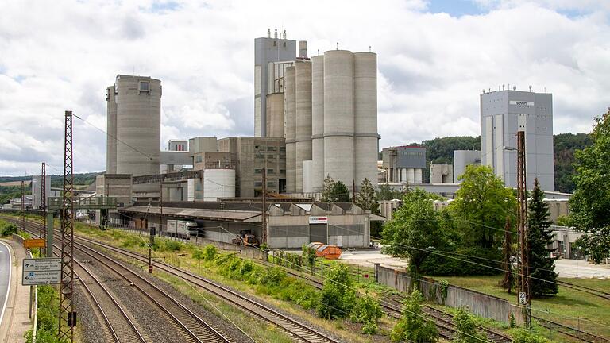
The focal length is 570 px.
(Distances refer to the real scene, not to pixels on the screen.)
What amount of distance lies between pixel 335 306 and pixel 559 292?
58.5ft

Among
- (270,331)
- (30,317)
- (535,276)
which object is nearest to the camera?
(270,331)

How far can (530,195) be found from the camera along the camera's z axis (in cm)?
5575

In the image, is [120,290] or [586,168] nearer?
[586,168]

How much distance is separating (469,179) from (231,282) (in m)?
26.8

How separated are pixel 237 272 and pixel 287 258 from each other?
21.0 feet

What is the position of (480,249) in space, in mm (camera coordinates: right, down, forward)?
(16303, 7250, 52750)

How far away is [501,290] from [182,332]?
25.0 m

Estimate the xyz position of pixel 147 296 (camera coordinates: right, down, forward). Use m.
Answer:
(-10.09, 8.01, 36.44)

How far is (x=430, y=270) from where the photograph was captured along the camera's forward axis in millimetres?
49406

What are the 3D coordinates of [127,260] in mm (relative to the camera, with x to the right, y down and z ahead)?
(-18185, 9072, 58312)

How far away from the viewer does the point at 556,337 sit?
26.6m

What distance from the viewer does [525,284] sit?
29.0 meters

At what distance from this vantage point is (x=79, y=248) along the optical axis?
70625 mm

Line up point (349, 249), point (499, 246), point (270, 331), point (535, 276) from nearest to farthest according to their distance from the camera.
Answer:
point (270, 331), point (535, 276), point (499, 246), point (349, 249)

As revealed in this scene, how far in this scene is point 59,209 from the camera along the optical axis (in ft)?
174

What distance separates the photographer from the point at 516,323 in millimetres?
28516

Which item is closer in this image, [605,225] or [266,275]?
[605,225]

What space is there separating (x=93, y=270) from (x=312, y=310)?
993 inches

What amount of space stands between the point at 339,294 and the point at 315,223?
36325mm

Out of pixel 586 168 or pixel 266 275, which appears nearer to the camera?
pixel 586 168

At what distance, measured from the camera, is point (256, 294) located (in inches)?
1522

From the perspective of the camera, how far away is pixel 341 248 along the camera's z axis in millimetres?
69438
